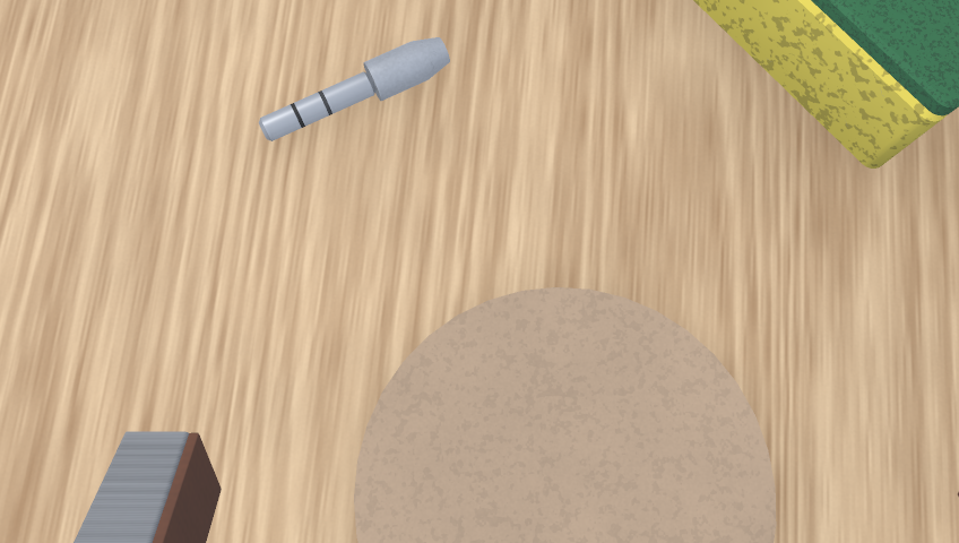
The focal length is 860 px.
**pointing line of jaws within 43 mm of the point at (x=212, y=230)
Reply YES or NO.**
NO.

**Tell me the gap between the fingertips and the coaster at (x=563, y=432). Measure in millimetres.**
Approx. 84 mm.

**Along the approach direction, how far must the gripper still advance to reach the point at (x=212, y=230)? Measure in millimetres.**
Approx. 94 mm.

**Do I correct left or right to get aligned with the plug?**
Left.

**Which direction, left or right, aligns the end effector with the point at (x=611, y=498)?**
Right.

